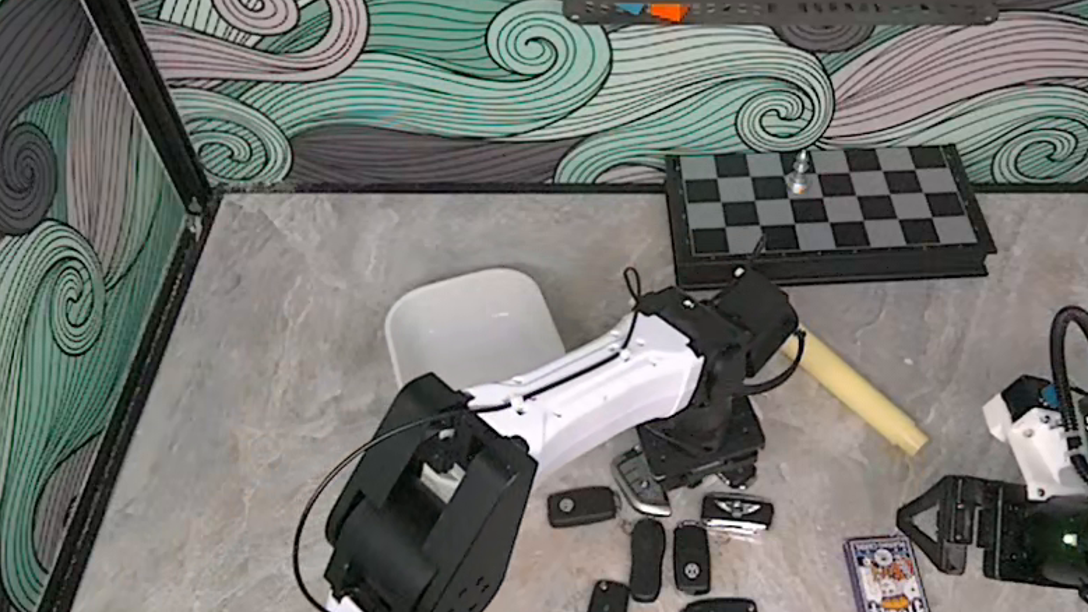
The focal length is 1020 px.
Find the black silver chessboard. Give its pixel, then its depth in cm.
(766, 215), 116.3 cm
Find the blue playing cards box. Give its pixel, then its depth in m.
(884, 570), 0.903 m
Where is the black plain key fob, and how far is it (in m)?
(648, 535), 0.936 m
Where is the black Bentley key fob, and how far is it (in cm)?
(722, 510), 95.2 cm
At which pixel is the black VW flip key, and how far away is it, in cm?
(694, 554), 92.5 cm
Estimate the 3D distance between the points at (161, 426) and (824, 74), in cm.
80.7
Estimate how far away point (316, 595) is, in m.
0.91
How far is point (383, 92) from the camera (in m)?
1.19
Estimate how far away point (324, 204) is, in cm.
122.7
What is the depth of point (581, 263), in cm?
118.3
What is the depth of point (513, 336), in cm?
109.7
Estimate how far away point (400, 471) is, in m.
0.57
